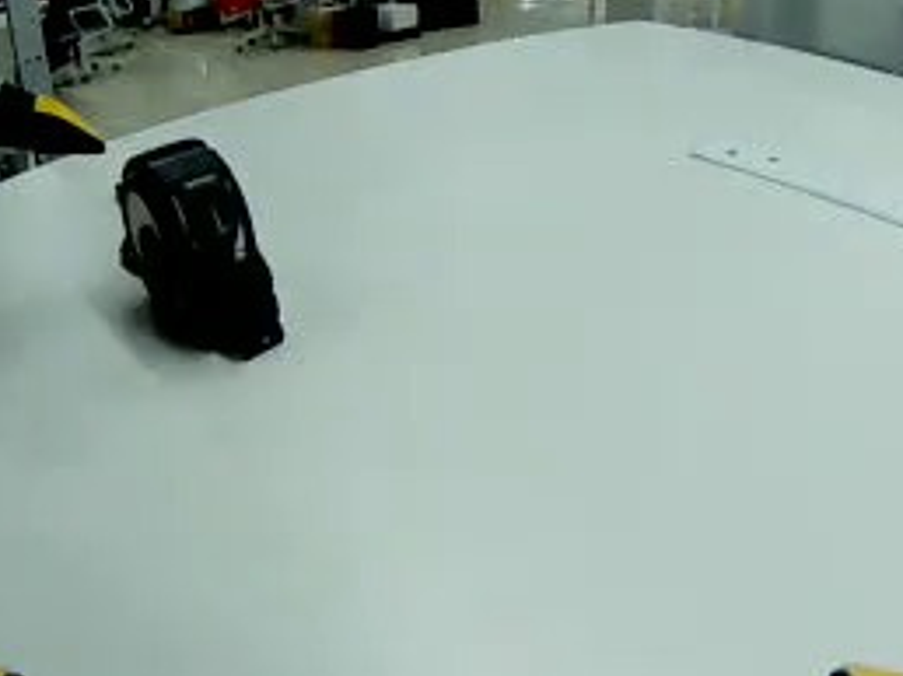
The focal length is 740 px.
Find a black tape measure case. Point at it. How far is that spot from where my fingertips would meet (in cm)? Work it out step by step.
Where the fingertips would meet: pixel (453, 671), depth ≈ 12.5 cm
Black tape measure case: pixel (187, 222), depth ≈ 31.6 cm
Ahead = object depth - fingertip depth = 31.6 - 12.5 = 19.1 cm
Right of the fingertips ≈ -11.3 cm
Down from the fingertips ≈ -11.1 cm
Total distance = sqrt(ahead^2 + right^2 + down^2) = sqrt(19.1^2 + (-11.3)^2 + (-11.1)^2) = 24.8 cm
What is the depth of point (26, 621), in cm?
20.6
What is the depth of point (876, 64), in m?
0.946
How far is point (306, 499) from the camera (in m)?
0.256
